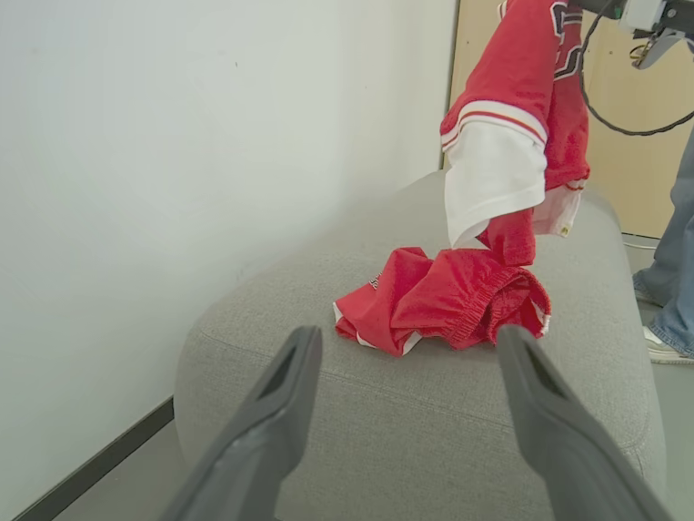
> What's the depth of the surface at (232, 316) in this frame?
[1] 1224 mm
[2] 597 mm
2
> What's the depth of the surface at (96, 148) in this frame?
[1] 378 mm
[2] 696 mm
2
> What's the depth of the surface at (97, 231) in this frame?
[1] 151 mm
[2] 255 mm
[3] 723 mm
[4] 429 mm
3
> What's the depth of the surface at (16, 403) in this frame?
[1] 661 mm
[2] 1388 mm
1
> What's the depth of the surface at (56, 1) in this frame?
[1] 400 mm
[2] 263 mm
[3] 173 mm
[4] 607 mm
4
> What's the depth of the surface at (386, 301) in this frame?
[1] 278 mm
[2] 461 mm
2
